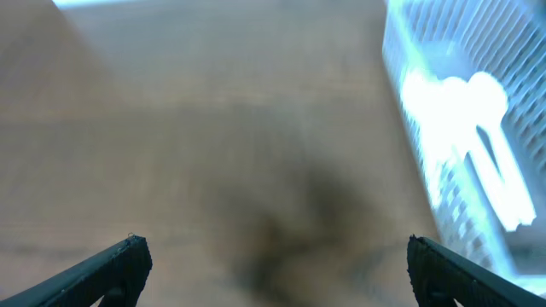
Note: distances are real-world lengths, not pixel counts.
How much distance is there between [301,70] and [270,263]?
0.263 meters

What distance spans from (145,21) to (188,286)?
1.601ft

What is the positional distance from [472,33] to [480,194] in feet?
0.770

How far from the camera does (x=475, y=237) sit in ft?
0.618

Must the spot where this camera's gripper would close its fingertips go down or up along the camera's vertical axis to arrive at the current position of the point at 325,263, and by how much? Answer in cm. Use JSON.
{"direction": "down", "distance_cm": 6.6}

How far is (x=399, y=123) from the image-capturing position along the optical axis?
324 millimetres

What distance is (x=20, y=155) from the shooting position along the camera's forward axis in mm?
374

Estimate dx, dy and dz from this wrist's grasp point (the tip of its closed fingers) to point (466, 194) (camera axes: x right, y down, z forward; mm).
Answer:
(133, -6, 94)

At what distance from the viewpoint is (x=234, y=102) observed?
1.236ft

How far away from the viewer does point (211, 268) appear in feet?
0.864

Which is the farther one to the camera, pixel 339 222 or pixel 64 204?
pixel 64 204

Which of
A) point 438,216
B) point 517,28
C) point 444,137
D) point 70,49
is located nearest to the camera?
point 444,137

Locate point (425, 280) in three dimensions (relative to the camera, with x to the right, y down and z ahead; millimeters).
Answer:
(46, 39, 84)

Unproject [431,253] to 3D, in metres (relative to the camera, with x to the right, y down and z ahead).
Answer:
(0.046, 0.030, 0.081)

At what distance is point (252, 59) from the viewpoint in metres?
0.421

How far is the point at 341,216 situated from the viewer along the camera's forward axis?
27.4 centimetres

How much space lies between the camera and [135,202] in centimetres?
31.2

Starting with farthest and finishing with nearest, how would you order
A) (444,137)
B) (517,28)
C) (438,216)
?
(517,28) > (438,216) > (444,137)

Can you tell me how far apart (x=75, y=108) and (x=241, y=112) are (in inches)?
10.26

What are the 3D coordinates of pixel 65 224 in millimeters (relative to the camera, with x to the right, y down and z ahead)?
(-236, 80, 308)

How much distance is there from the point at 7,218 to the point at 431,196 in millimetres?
471

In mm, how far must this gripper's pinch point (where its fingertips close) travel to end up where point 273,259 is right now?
178

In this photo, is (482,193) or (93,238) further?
(93,238)

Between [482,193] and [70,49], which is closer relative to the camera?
[482,193]

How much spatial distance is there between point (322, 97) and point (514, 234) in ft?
0.790

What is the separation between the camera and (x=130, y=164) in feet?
1.124

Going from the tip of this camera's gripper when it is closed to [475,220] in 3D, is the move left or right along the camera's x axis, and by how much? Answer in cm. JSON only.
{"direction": "right", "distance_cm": 13.2}
